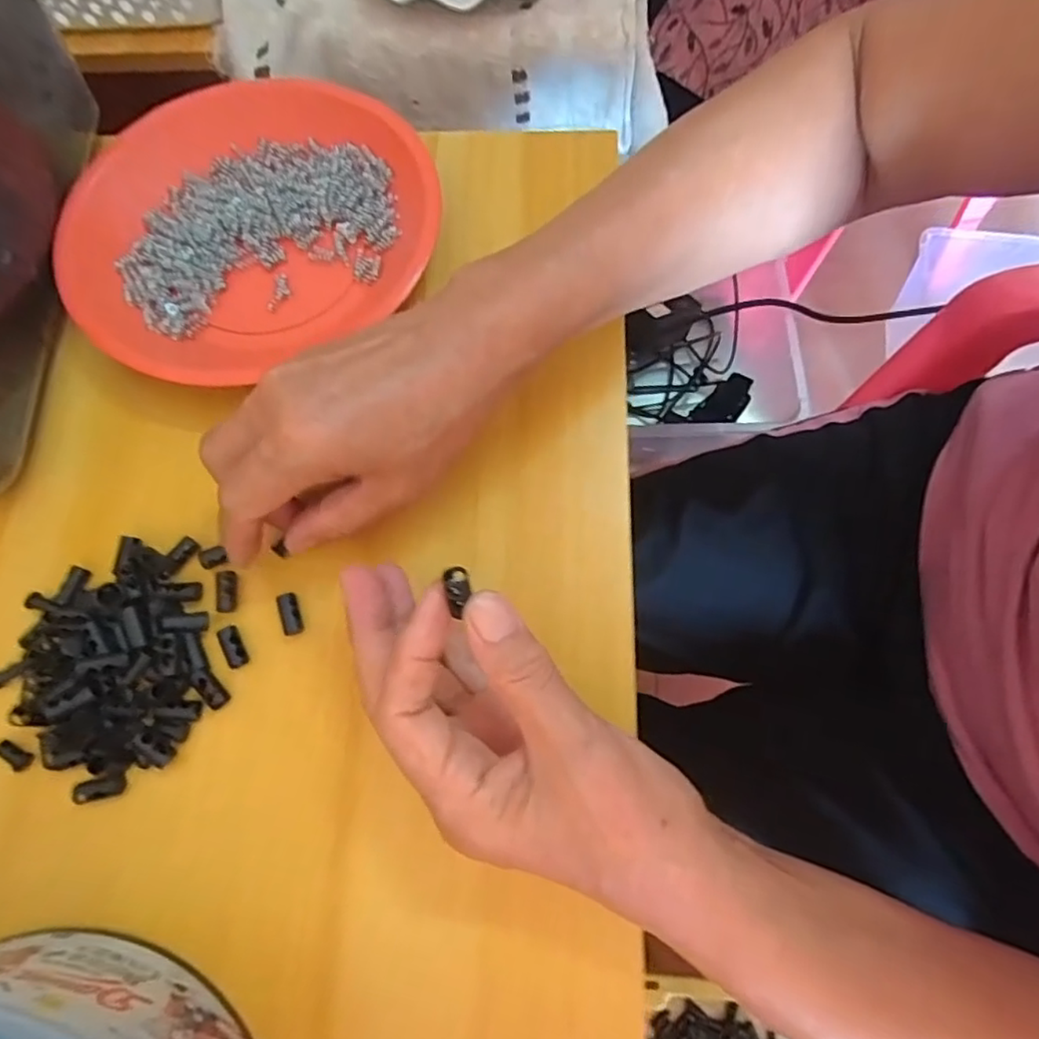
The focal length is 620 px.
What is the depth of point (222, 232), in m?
0.329
